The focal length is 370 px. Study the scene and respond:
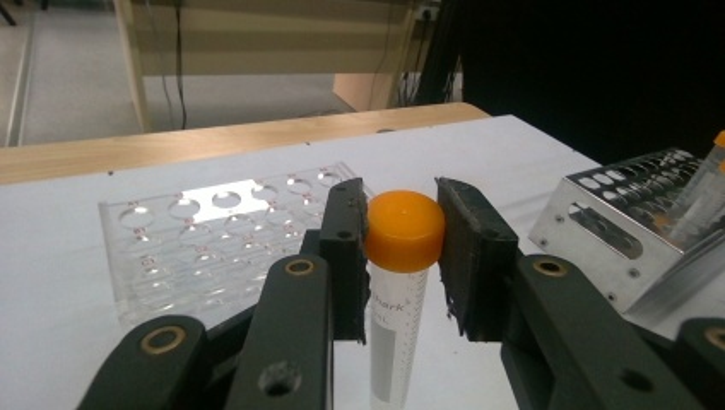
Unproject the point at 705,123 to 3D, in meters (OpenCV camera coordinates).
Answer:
(0.766, -0.182, 0.823)

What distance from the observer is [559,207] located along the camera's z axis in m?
0.334

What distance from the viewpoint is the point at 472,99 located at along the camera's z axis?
1.528 m

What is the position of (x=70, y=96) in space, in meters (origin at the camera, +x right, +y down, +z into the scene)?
(-1.411, -0.528, 1.784)

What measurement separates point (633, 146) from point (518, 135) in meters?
0.613

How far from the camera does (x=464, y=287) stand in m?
0.081

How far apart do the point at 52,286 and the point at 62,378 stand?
0.228 ft

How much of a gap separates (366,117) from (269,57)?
1.108m

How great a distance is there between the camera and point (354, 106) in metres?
2.240

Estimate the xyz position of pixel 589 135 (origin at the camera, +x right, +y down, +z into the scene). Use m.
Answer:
(0.663, -0.203, 1.078)

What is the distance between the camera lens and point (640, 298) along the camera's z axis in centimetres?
29.7

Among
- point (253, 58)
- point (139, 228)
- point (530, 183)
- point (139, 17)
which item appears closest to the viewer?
point (139, 228)

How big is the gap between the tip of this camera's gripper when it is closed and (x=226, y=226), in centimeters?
12.8

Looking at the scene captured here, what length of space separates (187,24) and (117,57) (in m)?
1.345

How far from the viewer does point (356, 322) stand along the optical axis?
0.259ft

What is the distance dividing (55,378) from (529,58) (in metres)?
1.382

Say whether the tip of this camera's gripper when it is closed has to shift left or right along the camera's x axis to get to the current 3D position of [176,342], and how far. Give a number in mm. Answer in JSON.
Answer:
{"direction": "left", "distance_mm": 39}

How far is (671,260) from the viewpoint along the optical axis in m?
0.269

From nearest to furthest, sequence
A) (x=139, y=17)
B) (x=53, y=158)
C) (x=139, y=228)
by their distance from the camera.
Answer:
(x=139, y=228)
(x=53, y=158)
(x=139, y=17)

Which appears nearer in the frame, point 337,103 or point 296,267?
point 296,267

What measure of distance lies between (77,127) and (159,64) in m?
0.590

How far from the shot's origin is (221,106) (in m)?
1.968

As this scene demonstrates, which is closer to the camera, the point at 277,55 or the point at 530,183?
the point at 530,183

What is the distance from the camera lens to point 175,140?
42.6 centimetres

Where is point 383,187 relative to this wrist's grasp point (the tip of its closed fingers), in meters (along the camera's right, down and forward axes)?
(0.013, -0.021, 0.283)

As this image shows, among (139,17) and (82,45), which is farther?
(82,45)

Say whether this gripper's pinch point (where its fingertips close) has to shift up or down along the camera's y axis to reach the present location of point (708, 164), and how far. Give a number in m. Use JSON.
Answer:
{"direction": "up", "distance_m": 0.039}
